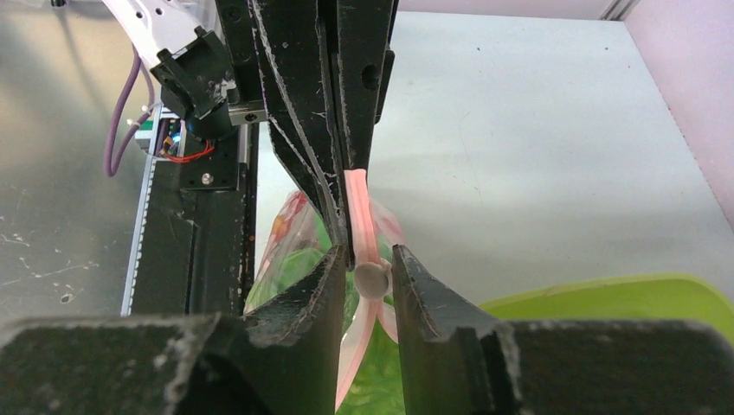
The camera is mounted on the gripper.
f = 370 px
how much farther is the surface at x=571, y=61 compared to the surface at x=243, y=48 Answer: The surface at x=571, y=61 is farther by 527 millimetres.
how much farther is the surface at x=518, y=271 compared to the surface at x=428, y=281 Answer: The surface at x=518, y=271 is farther by 389 millimetres.
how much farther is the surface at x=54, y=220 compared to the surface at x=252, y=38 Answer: The surface at x=54, y=220 is farther by 298 millimetres.
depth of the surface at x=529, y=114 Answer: About 609 millimetres.
